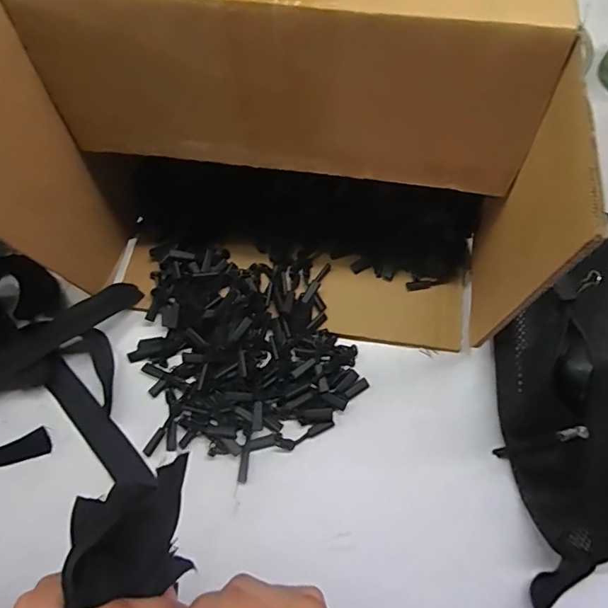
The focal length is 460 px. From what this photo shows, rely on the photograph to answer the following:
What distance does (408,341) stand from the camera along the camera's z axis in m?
0.434

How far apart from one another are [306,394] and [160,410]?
13.2 centimetres

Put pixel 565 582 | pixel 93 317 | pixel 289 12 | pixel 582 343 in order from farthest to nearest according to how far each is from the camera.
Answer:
pixel 93 317, pixel 565 582, pixel 582 343, pixel 289 12

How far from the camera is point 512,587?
0.368 meters

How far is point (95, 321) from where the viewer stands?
437 millimetres

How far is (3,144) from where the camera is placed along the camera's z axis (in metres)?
0.294

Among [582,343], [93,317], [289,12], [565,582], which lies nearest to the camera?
[289,12]

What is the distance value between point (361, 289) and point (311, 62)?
229 millimetres

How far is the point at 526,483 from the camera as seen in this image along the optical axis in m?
0.381

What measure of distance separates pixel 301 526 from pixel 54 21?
40.5cm

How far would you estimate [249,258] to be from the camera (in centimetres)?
46.3

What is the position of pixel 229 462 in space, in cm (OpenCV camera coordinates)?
(-6.1, 13.2, 42.0)

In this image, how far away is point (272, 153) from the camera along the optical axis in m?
0.336

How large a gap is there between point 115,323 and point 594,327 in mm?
414

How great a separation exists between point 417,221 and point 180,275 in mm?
234

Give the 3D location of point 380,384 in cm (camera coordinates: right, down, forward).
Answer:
(7.1, 7.0, 42.5)

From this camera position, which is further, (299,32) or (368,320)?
(368,320)

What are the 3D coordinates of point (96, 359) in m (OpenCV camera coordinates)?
(-0.187, 0.047, 0.447)

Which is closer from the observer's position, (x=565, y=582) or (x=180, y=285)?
(x=565, y=582)

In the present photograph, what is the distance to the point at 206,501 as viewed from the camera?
0.410m

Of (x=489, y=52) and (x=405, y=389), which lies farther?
(x=405, y=389)

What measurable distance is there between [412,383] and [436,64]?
27.2 centimetres

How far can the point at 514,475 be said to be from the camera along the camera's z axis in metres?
0.393
